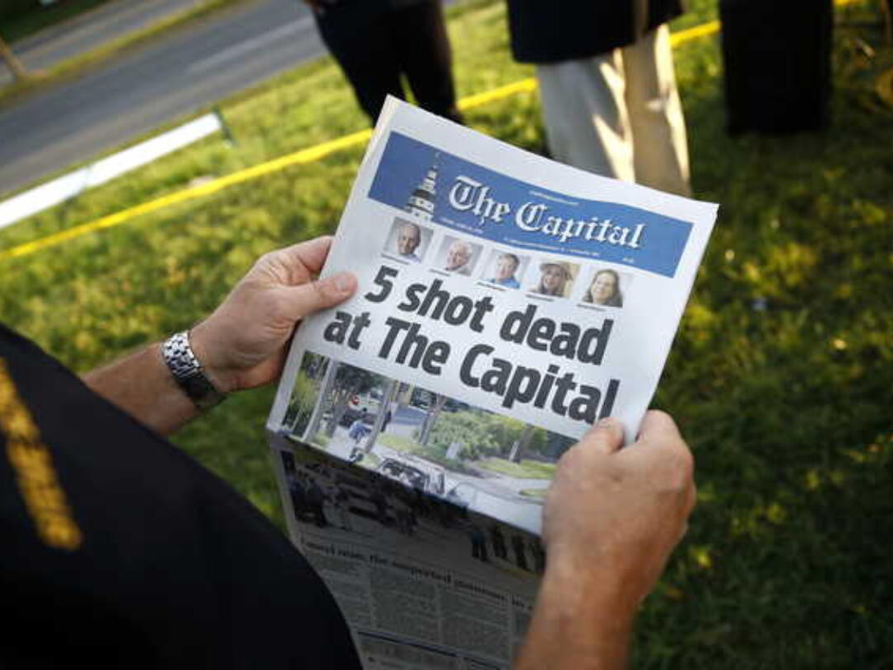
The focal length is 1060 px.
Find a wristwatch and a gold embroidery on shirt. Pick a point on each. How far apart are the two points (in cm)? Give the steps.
Wristwatch: pixel (190, 371), depth ≈ 87.3 cm
Gold embroidery on shirt: pixel (27, 454), depth ≈ 55.6 cm
Gap across the image ≈ 3.3 cm
Depth gap = 87.3 − 55.6 = 31.7 cm
Straight-line distance = √(gap across the image² + depth gap²) = √(3.3² + 31.7²) = 31.9 cm
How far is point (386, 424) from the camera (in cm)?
79.0
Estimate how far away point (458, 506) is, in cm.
75.0
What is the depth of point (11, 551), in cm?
53.0
